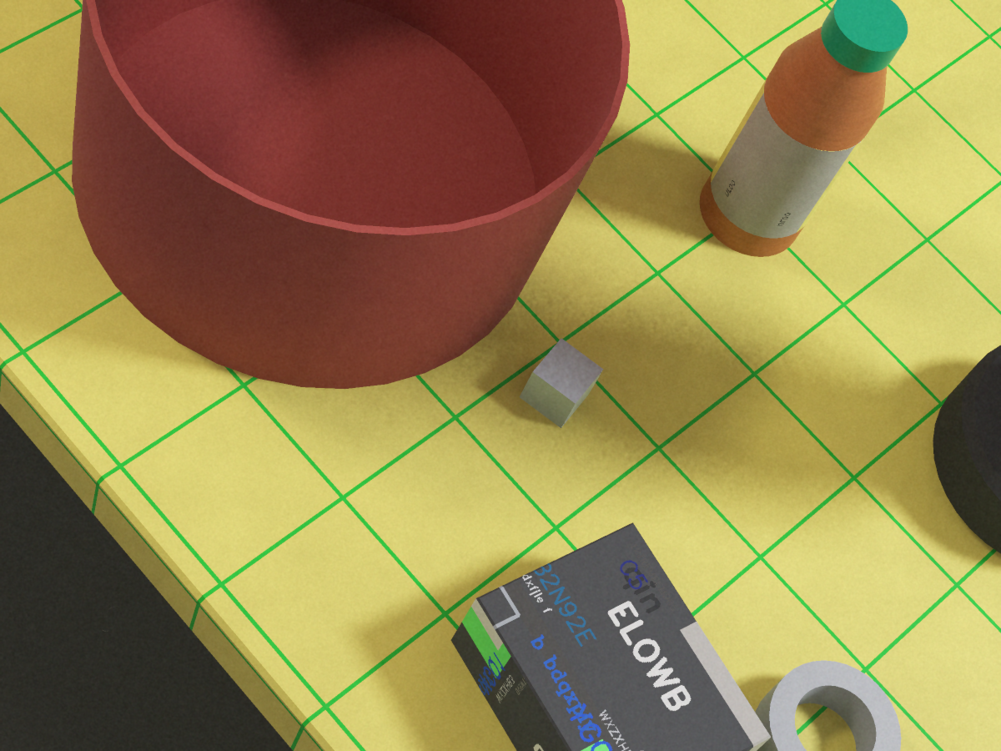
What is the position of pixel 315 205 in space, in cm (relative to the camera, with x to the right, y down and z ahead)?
(-7.5, -6.9, 82.4)

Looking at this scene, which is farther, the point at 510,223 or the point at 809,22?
the point at 809,22

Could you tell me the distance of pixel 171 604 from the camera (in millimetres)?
758

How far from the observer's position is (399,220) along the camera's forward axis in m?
0.830

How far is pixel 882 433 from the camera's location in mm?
843

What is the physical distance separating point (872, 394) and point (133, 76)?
0.332 metres

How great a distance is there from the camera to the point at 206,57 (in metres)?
0.846

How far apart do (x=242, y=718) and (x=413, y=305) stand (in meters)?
0.890

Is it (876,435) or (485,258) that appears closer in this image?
(485,258)

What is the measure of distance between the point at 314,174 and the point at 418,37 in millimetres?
90

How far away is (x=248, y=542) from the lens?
2.456 ft

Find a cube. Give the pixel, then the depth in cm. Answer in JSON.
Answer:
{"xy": [560, 383], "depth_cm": 79.1}

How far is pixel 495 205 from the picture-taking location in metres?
0.846

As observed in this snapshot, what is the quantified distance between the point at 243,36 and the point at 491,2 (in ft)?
0.347

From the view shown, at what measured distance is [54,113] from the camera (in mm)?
819

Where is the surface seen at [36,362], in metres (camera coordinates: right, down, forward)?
(-0.174, -0.005, 0.763)

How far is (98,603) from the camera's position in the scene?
1582 mm

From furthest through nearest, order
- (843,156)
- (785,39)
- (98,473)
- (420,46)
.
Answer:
(785,39) > (420,46) > (843,156) > (98,473)
